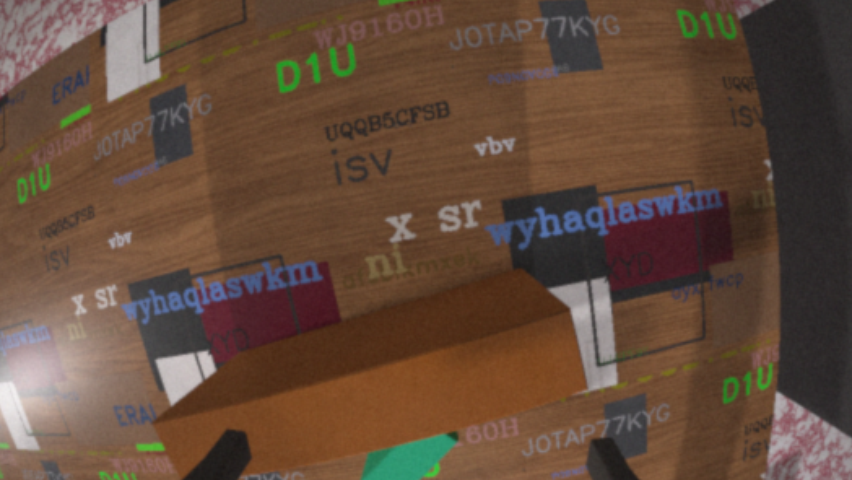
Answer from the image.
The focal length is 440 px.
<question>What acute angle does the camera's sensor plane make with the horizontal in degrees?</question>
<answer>About 5°</answer>
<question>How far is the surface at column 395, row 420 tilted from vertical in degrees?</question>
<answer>About 90°</answer>
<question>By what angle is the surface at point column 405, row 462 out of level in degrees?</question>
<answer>About 0°</answer>
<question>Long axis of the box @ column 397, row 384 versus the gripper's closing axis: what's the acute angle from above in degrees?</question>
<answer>About 17°</answer>
